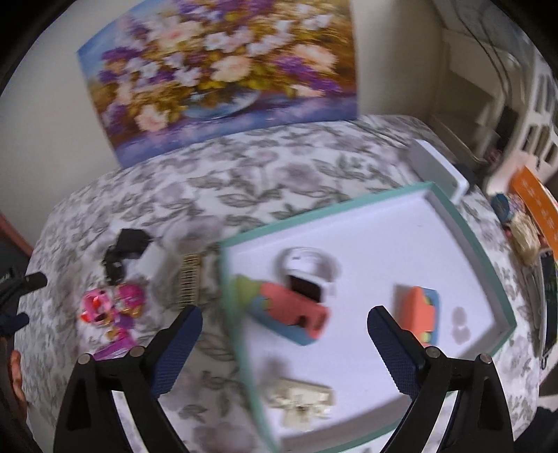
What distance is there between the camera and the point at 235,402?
162 millimetres

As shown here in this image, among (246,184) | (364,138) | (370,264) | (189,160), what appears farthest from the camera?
(189,160)

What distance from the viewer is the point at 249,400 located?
0.535ft

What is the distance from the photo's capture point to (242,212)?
0.280 metres

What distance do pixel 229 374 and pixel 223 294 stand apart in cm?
8.7

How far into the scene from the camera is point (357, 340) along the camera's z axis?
180 mm

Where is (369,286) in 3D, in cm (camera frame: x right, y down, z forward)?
(9.0, 4.2, 20.6)

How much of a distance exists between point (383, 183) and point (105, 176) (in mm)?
682

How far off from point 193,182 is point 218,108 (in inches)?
6.96

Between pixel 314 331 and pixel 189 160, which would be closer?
pixel 314 331

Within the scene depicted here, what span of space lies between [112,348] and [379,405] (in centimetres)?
30.5

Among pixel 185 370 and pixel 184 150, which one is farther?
pixel 184 150

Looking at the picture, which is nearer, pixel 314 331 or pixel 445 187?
pixel 314 331

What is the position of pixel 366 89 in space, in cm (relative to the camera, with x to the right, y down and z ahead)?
(19.3, -35.9, 36.8)

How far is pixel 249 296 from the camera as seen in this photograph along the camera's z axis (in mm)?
201

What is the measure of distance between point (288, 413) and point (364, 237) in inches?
7.73

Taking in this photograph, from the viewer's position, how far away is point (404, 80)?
34.0 cm

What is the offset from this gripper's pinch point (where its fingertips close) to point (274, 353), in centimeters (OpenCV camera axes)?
(-0.9, 6.6, 5.5)

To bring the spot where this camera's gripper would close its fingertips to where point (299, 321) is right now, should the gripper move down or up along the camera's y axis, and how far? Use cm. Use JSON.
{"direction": "down", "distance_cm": 3.0}

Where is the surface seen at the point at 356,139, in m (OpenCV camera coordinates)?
(0.136, -0.193, 0.342)

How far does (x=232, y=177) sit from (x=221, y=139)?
147mm

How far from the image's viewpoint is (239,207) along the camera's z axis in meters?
0.285

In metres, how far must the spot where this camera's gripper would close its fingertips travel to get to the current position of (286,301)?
0.062

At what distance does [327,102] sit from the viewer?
0.355 metres

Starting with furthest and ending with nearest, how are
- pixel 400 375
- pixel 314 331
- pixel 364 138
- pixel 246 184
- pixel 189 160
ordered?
pixel 189 160, pixel 364 138, pixel 246 184, pixel 314 331, pixel 400 375

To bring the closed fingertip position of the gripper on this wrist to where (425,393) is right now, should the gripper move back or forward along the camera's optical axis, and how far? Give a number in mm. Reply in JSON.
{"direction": "back", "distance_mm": 85}

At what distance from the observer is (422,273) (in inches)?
7.99
